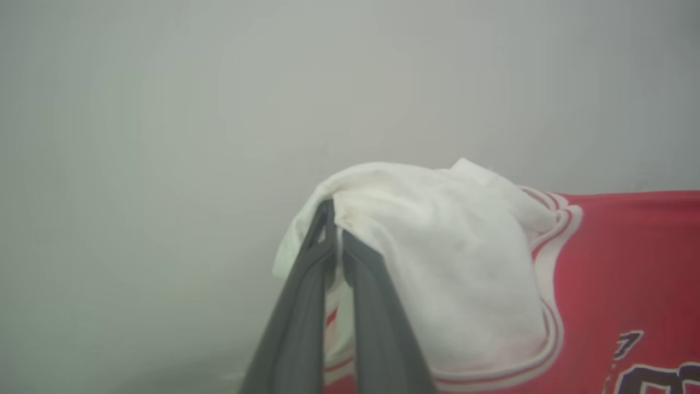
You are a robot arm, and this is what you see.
Along the camera's viewing axis, pixel (371, 48) is 34.8 cm out.
Along the camera's viewing axis, pixel (227, 19) is 29.9 cm out.
Along the camera's viewing axis, pixel (130, 91) is 29.3 cm out.
Along the camera's viewing axis, pixel (313, 47) is 33.1 cm out.
Along the camera's viewing axis, pixel (350, 56) is 34.5 cm out.
Along the camera's viewing axis, pixel (248, 51) is 31.4 cm out.
The Euclidean distance from pixel (350, 56) to pixel (227, 19) measures 14.9 cm.
